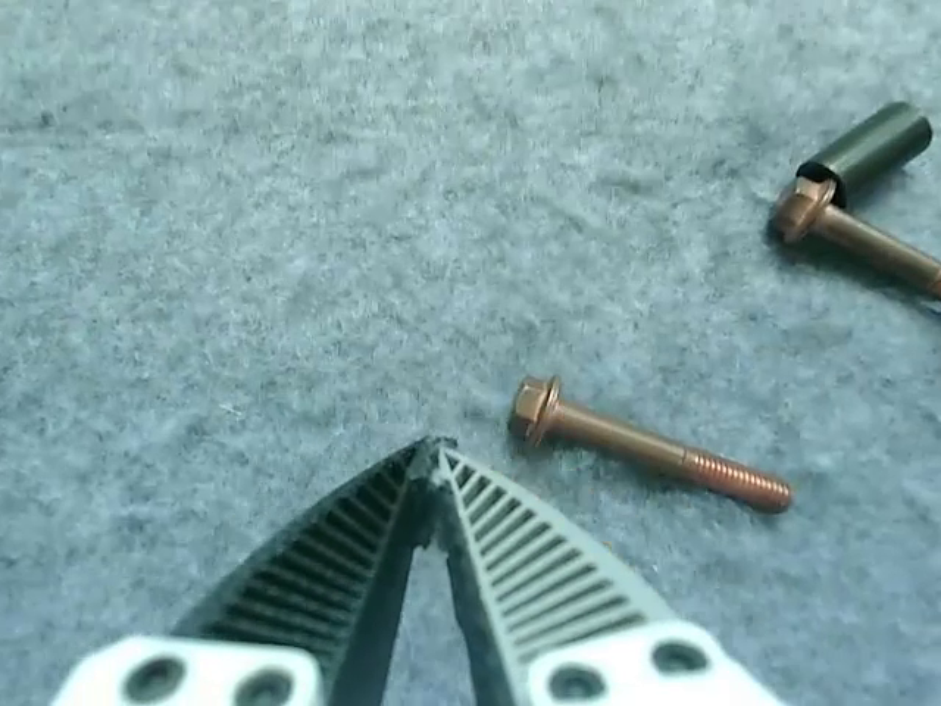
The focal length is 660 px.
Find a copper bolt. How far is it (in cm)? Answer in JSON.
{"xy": [540, 415], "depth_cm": 17.1}
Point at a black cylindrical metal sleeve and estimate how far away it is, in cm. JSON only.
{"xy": [893, 136], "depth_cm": 18.8}
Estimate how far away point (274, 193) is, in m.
0.205
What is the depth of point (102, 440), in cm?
18.5
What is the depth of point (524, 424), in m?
0.173
